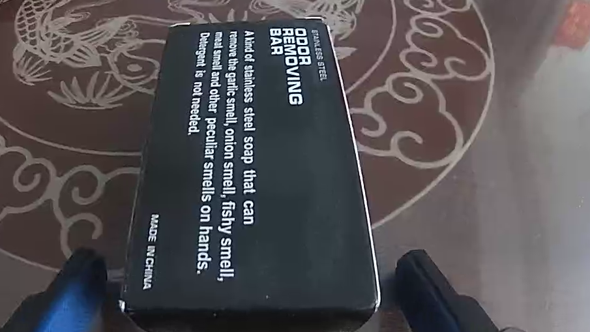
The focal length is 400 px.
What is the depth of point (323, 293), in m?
0.079
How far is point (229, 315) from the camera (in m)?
0.079
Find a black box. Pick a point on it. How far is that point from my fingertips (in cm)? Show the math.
Where the fingertips would meet: pixel (250, 256), depth ≈ 12.9 cm
Black box: pixel (249, 233), depth ≈ 8.8 cm
Ahead = object depth - fingertip depth = 8.8 - 12.9 = -4.1 cm
Right of the fingertips ≈ -0.1 cm
Down from the fingertips ≈ -1.7 cm
Distance = √(ahead² + right² + down²) = √((-4.1)² + (-0.1)² + (-1.7)²) = 4.4 cm
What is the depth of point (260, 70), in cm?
11.9
